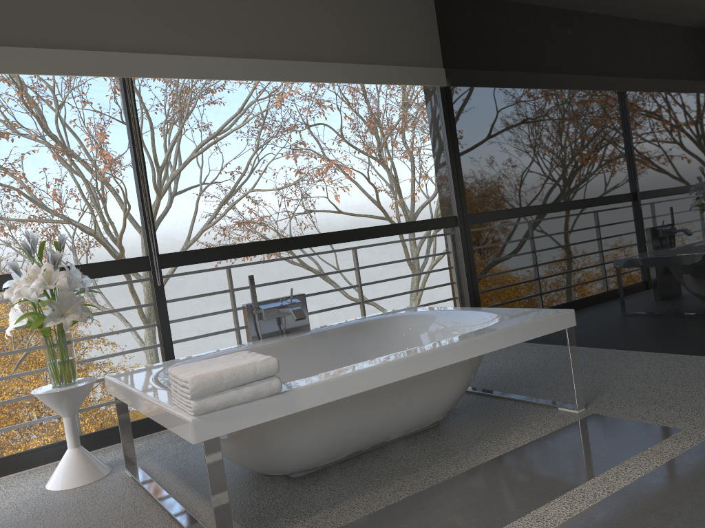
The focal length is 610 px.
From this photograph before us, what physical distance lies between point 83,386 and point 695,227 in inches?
138

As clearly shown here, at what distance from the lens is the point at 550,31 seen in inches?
168

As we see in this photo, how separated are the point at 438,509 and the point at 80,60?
3141mm

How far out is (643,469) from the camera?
2.25m

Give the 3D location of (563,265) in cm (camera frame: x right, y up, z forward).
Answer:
(153, -6, 444)

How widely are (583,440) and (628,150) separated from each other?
210 centimetres

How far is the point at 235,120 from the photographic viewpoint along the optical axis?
16.8m

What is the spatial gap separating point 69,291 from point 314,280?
3117 millimetres

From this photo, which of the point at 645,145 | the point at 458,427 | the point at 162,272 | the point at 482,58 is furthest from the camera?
the point at 162,272

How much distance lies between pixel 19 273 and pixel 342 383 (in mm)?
1809

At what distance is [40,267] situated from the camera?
9.85 ft

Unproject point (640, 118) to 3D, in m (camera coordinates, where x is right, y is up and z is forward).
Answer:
(1.80, 0.87, 3.81)

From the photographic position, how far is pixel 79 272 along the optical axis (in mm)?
3103

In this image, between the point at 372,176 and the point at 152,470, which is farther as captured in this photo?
the point at 372,176

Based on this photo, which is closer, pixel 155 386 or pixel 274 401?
pixel 274 401

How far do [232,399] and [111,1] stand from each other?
2863 mm

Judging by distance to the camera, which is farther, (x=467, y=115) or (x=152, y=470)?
(x=467, y=115)

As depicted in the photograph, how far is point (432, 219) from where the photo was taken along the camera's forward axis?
5.06m

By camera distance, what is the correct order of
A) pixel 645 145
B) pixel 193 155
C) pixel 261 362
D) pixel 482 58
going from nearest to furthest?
pixel 261 362 → pixel 645 145 → pixel 482 58 → pixel 193 155

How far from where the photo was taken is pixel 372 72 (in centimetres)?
475

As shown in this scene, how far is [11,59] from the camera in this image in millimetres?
3388

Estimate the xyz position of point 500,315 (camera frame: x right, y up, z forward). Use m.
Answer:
(0.77, -0.30, 3.17)

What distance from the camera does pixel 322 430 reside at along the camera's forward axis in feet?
8.23
